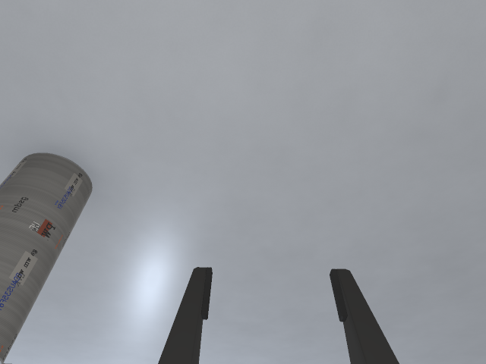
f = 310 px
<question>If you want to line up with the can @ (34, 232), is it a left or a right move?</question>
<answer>left</answer>
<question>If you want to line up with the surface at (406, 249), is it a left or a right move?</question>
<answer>right</answer>
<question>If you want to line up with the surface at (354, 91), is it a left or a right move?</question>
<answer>right</answer>
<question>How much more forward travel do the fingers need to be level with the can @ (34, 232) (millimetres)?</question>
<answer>approx. 43 millimetres</answer>
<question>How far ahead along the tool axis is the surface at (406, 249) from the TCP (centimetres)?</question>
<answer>approx. 11.9 centimetres</answer>
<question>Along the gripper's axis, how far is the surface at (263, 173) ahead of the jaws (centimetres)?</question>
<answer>approx. 11.4 centimetres</answer>
